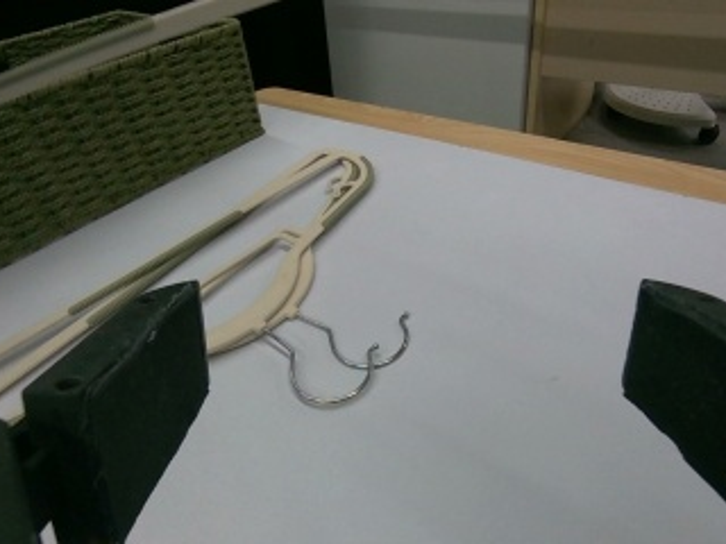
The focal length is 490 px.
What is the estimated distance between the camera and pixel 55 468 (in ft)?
0.208

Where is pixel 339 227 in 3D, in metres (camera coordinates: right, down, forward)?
(-0.019, -0.036, 0.399)

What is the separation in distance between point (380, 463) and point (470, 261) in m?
0.162

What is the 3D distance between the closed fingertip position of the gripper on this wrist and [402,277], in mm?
229

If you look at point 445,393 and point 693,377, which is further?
point 445,393

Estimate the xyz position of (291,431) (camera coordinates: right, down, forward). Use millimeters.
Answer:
(-37, 83, 256)

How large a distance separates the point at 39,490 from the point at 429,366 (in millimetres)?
232

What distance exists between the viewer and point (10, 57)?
0.571m

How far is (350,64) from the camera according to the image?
1.777m

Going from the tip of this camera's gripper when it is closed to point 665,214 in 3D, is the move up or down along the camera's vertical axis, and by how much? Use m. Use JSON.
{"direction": "up", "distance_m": 0.049}

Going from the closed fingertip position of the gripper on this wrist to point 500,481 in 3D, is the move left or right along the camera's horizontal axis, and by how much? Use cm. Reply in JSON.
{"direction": "right", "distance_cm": 5.1}

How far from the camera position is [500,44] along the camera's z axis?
1413 millimetres

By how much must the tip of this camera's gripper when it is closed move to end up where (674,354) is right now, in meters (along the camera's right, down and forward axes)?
(0.039, 0.007, -0.035)

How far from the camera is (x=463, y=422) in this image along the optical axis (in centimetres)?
24.8

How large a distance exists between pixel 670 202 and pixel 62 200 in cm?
49.6

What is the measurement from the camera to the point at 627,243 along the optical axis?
339 mm

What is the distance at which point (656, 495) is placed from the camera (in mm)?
208

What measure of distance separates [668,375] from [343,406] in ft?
0.663

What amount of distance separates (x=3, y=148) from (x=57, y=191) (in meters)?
0.050

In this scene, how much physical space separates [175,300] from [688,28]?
1449mm

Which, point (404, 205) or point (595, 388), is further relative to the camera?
point (404, 205)

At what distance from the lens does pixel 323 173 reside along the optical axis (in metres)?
0.475

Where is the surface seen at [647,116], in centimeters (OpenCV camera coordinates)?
(96.0, -52.3, 163.3)

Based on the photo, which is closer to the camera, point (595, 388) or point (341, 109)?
point (595, 388)

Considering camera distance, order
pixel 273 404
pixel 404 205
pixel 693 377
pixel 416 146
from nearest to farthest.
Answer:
pixel 693 377, pixel 273 404, pixel 404 205, pixel 416 146

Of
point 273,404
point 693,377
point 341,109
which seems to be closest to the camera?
point 693,377

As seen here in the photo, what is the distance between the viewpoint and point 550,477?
22.0cm
